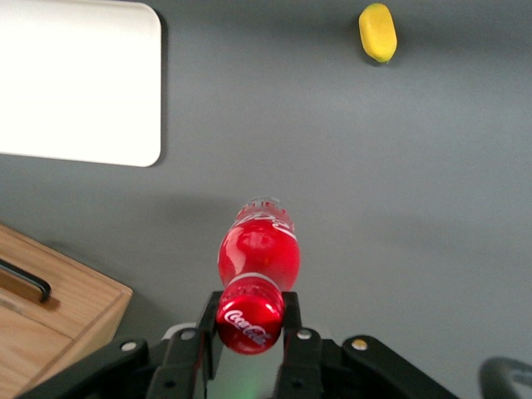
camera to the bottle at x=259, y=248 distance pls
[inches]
7.0 inches
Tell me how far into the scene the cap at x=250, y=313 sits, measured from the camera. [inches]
4.9 inches
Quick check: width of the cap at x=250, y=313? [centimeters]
2.6 centimeters
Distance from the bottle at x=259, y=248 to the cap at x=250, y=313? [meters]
0.056 meters
